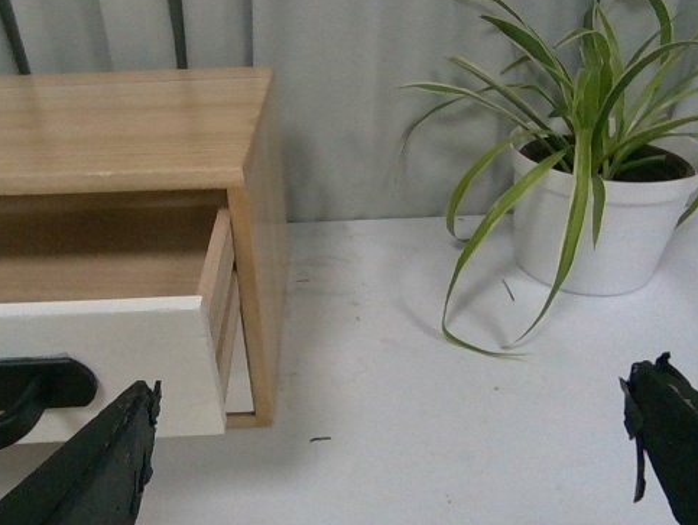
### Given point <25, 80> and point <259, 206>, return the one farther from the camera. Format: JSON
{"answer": "point <25, 80>"}

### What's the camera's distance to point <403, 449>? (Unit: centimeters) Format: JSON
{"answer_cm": 43.6}

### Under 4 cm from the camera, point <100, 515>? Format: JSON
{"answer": false}

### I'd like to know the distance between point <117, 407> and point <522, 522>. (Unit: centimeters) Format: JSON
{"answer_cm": 36.2}

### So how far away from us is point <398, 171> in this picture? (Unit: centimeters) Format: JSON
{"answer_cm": 71.2}

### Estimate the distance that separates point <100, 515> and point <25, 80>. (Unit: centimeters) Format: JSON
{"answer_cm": 57.8}

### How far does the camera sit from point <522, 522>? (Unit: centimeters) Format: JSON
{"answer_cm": 38.3}

